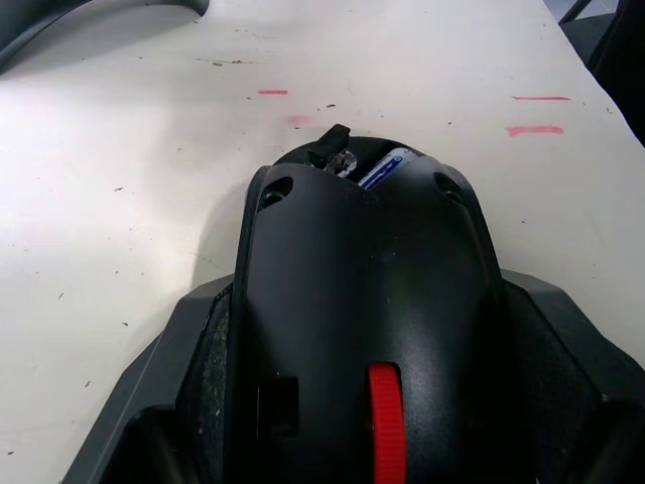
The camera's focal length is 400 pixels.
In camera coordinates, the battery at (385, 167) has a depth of 10.7 cm.
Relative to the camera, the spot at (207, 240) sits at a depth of 12.2 cm.
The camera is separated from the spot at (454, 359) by 7.5 cm.
